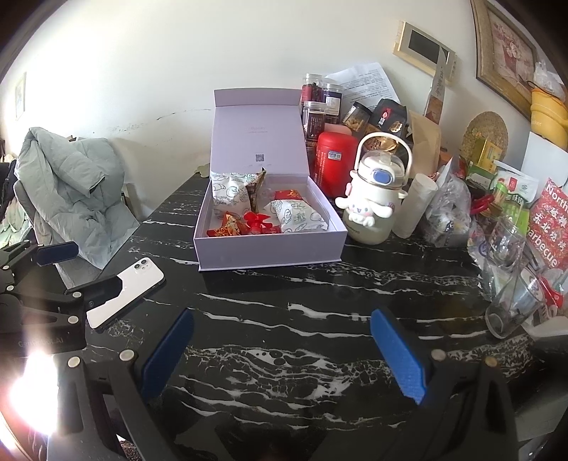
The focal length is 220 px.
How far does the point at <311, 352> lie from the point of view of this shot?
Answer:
roughly 225 mm
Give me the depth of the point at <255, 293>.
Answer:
roughly 289 mm
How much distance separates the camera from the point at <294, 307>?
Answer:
roughly 274 mm
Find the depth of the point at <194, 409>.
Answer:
roughly 160 mm
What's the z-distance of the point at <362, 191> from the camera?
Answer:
roughly 327 mm
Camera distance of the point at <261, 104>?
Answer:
roughly 488 mm
